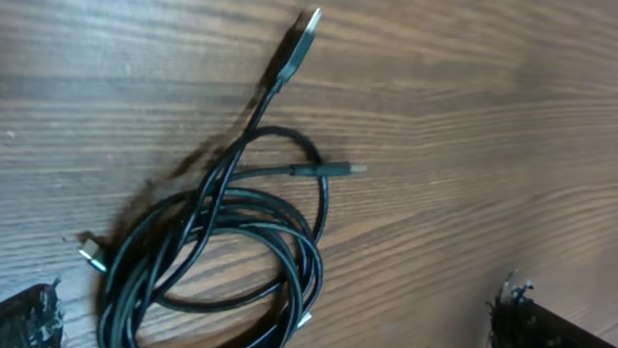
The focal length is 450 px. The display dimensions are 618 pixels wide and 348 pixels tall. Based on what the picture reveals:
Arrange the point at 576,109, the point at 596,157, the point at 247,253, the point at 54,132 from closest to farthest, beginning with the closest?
1. the point at 54,132
2. the point at 247,253
3. the point at 576,109
4. the point at 596,157

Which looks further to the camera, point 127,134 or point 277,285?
point 277,285

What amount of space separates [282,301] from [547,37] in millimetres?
295

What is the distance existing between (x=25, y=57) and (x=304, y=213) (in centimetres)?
17.1

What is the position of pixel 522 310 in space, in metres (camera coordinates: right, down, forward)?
(0.041, 0.026, 0.089)

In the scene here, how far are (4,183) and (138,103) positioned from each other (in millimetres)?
66

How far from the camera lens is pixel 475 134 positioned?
1.147ft

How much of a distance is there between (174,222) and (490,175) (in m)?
0.267

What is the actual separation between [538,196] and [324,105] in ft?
0.870

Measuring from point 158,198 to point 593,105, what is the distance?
0.415m

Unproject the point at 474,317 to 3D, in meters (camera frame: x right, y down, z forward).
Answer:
(0.149, 0.129, 0.418)

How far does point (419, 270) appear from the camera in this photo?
1.168 ft

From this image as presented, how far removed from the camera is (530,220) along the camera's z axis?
0.428 meters

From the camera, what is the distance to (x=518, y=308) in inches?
3.56

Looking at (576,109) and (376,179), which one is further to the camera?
(576,109)

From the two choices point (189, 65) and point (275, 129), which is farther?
point (275, 129)

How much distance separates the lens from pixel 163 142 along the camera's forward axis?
0.217 metres

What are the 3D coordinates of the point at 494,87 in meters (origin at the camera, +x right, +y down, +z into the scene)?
(0.142, -0.067, 0.347)

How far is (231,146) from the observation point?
224mm

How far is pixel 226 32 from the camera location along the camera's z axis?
0.219m

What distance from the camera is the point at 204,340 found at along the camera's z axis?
264mm

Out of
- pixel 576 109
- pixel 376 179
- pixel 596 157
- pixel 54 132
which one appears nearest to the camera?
pixel 54 132

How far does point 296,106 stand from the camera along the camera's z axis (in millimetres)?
254
